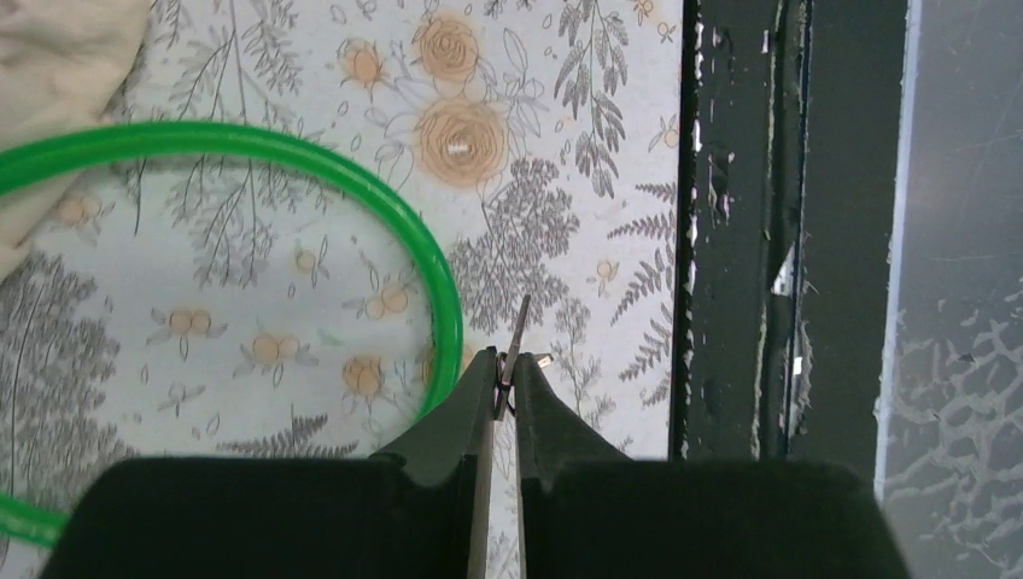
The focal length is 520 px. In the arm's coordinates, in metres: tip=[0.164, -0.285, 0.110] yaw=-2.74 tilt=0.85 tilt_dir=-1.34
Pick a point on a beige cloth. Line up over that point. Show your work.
Beige cloth: at (69, 39)
Spot straight below the gripper: (469, 327)
Offset right in the image ~ -0.146 m
Offset up in the image ~ 0.109 m
Image right, in the arm's axes = (cos(yaw), sin(yaw)) = (cos(-2.74), sin(-2.74)) = (-0.920, -0.391)
Image up, in the arm's axes = (-sin(yaw), cos(yaw)) = (0.391, -0.920)
Move = offset right * image right + offset up * image up = -0.146 * (-0.920, -0.391) + 0.109 * (0.391, -0.920) = (0.177, -0.043) m
New position = tip + move = (0.164, -0.285) + (0.177, -0.043) = (0.341, -0.328) m
Length of the move = sqrt(0.177**2 + (-0.043)**2) = 0.182 m
Lined up already (within 0.02 m)? 0.182 >= 0.02, so no
